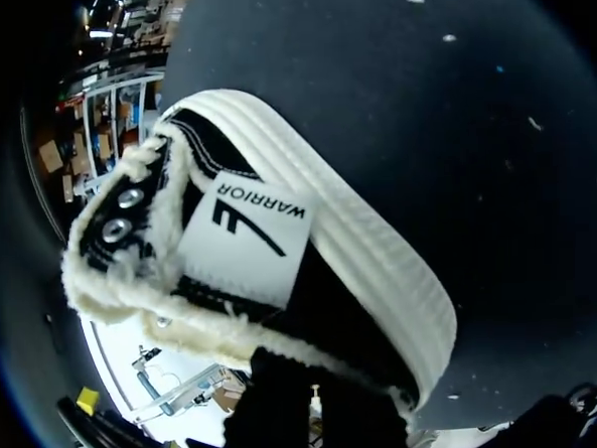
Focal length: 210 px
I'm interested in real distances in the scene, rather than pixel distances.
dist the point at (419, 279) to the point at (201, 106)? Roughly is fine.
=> Just about 138 millimetres.
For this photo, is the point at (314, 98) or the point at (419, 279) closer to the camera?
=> The point at (419, 279) is nearer the lens.
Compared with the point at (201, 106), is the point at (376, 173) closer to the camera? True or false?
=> true
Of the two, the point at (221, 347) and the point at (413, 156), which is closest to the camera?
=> The point at (413, 156), by the look of it.
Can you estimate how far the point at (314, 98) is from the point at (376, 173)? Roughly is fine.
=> Looks like 45 millimetres.
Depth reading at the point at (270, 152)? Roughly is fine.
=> Approximately 80 millimetres.
